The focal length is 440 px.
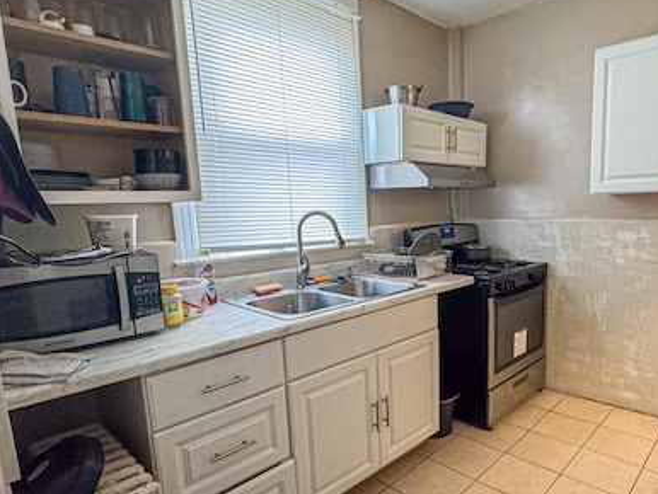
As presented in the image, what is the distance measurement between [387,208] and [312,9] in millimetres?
1189

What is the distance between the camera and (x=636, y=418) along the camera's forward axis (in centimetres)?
229

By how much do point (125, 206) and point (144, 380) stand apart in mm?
870

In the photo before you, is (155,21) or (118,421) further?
(155,21)

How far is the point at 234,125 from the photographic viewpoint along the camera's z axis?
7.40ft

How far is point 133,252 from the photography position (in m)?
1.59

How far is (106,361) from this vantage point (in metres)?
1.35

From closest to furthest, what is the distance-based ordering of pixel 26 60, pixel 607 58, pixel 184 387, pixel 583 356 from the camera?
pixel 184 387 → pixel 26 60 → pixel 607 58 → pixel 583 356

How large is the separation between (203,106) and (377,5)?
1.37 m

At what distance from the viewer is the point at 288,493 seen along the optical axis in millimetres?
1611

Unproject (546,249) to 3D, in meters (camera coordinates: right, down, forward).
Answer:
(1.45, 0.02, 2.72)

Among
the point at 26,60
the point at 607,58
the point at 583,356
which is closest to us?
the point at 26,60

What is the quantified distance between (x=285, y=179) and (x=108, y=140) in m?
0.82

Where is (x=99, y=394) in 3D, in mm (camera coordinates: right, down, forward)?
(-785, 531, 1692)

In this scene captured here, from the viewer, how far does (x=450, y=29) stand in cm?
318

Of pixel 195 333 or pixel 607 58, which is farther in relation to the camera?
pixel 607 58

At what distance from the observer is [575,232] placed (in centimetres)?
257

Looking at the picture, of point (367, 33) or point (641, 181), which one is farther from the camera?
point (367, 33)

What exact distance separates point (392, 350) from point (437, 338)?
34 cm

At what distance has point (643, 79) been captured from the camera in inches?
80.0

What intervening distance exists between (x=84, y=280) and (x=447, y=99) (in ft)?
8.81

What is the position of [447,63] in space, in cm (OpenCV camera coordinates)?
(89, -133, 321)

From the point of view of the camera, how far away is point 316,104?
254cm
